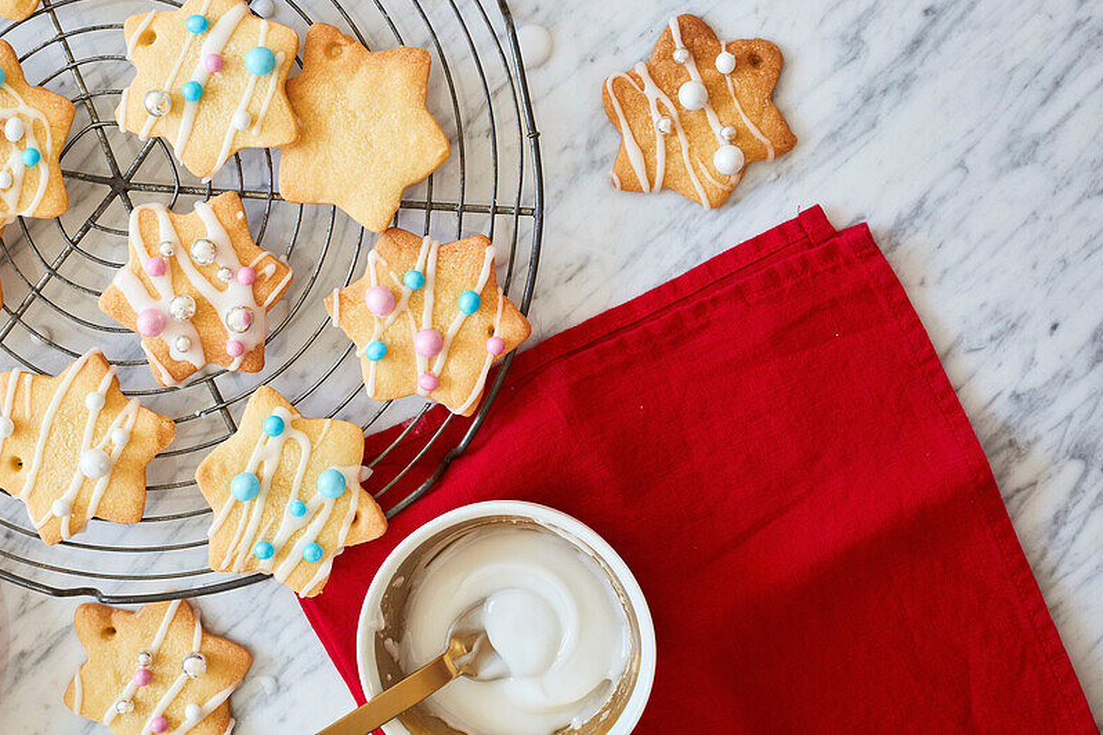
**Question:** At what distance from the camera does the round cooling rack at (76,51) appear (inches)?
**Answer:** 22.3 inches.

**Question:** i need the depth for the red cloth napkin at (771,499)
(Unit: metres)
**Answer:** 0.552 metres.

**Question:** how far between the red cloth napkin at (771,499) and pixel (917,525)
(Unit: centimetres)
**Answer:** 5.5 centimetres.

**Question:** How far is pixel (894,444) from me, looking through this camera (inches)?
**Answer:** 21.8 inches.

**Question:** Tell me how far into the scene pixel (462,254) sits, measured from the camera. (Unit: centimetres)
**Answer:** 54.6 centimetres.

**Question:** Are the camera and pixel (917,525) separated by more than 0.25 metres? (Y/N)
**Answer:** Y.

